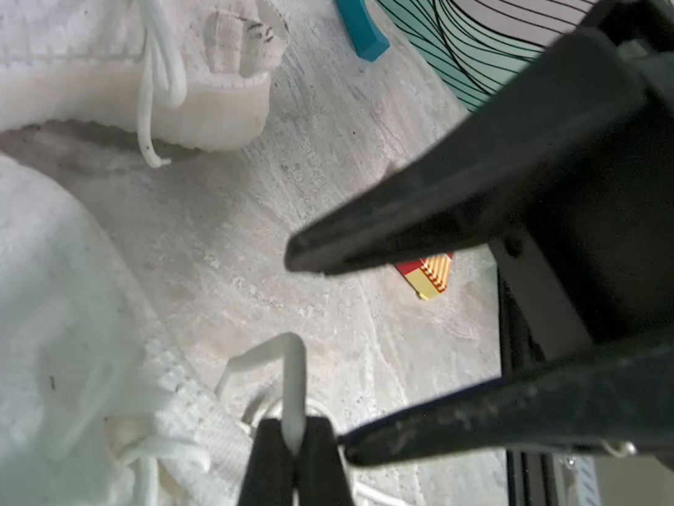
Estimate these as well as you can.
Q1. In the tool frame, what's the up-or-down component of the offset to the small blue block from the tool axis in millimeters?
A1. Up by 38 mm.

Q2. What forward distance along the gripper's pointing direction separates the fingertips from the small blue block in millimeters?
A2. 389 mm.

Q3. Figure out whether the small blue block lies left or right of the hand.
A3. Right.

